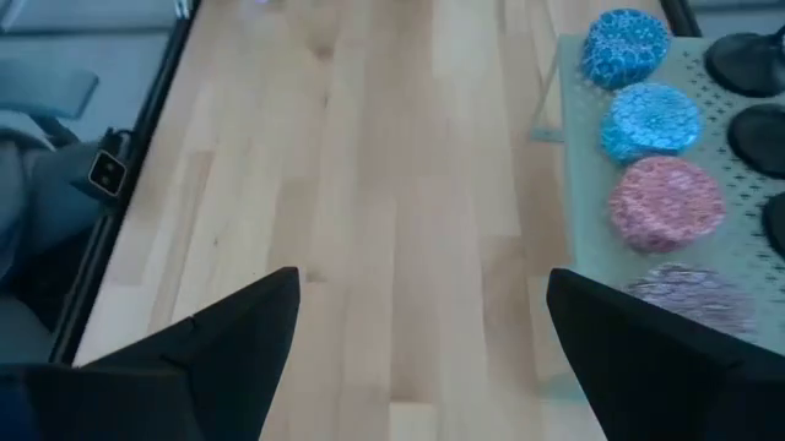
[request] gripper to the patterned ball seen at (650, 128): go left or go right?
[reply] Right.
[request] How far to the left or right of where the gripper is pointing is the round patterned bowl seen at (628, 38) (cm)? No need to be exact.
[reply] Right 18 cm.
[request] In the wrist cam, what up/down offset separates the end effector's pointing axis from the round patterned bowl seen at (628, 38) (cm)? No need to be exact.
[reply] Up 8 cm.
